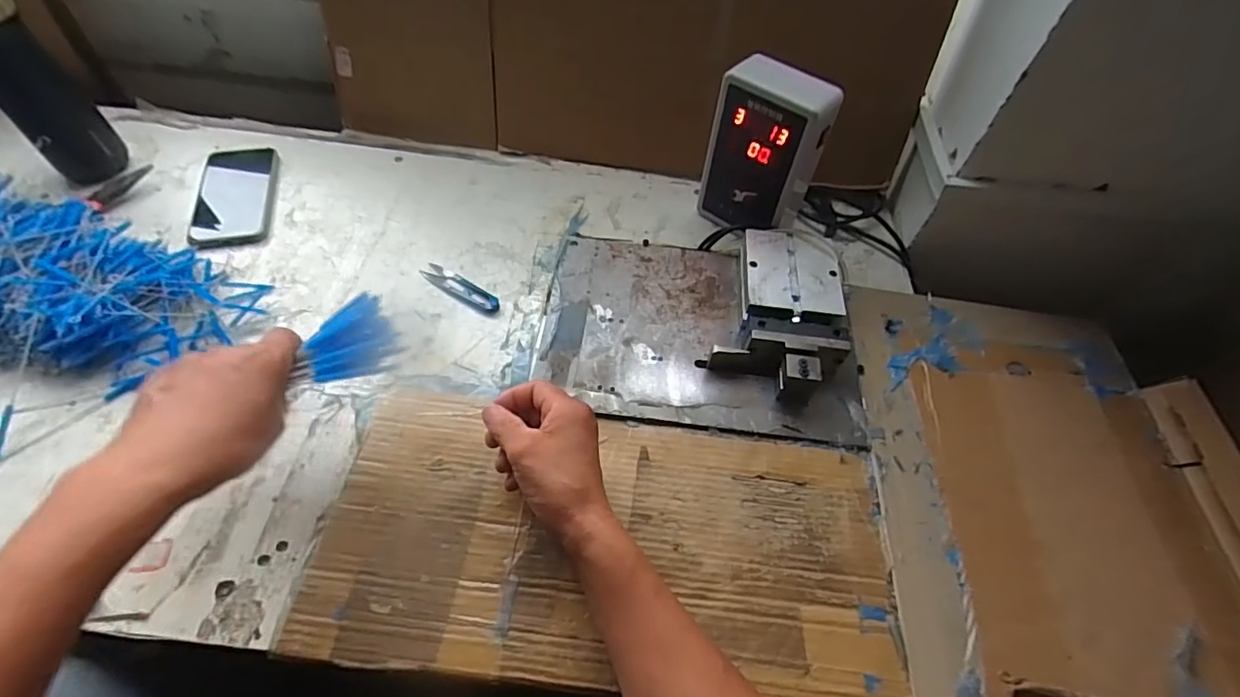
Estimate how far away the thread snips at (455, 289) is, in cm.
59.1
